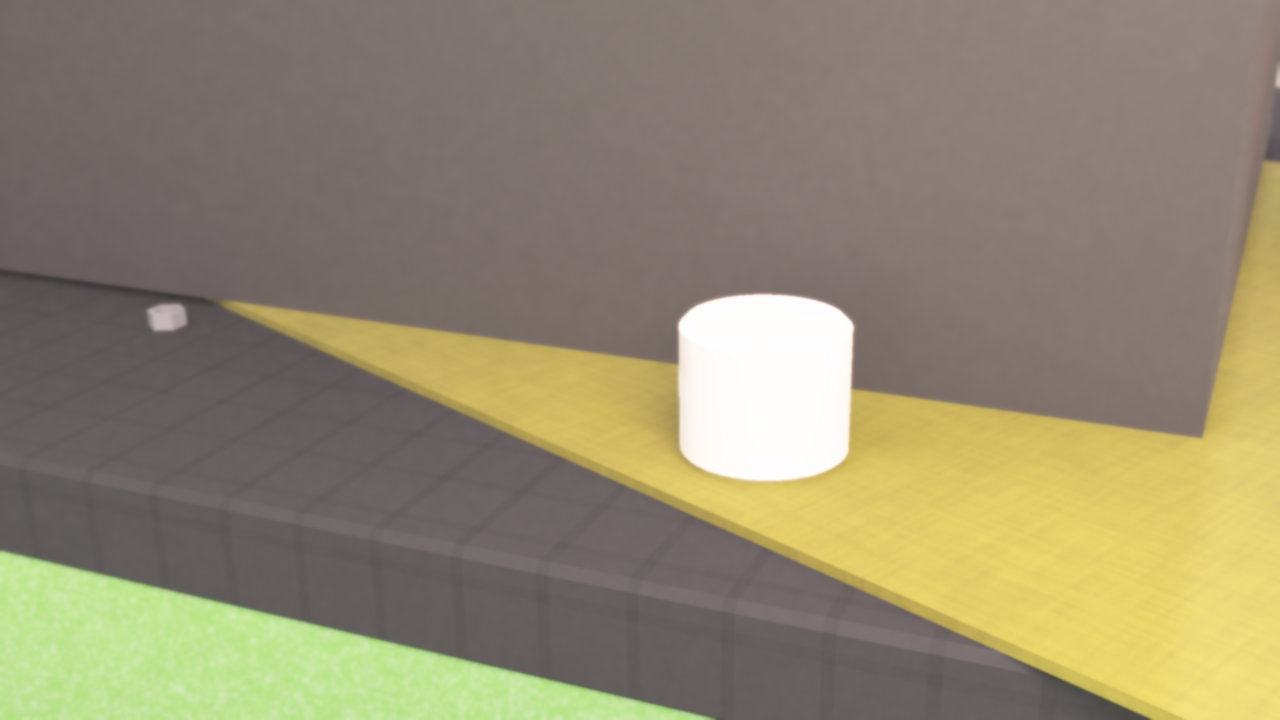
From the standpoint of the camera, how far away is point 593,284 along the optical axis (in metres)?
0.38

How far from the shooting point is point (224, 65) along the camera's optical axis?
410mm

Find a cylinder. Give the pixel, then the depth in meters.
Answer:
[765, 388], 0.299 meters

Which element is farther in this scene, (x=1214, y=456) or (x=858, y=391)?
(x=858, y=391)

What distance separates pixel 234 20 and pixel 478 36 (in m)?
0.08

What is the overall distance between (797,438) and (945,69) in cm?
9.3

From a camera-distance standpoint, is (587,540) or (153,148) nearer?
(587,540)

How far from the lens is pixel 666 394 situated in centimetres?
35.8

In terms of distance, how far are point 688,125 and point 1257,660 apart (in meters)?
0.18

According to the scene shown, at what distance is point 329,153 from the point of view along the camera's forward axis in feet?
1.33

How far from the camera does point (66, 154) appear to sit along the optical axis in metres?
0.45

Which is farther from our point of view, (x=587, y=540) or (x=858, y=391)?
(x=858, y=391)

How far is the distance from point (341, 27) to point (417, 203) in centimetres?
5.2

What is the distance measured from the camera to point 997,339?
0.34m

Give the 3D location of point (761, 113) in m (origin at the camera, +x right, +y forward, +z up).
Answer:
(0.030, 0.346, 0.060)

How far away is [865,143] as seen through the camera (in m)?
0.34

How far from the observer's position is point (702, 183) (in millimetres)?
359

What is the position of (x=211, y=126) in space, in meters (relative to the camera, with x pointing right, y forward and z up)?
(-0.127, 0.420, 0.069)
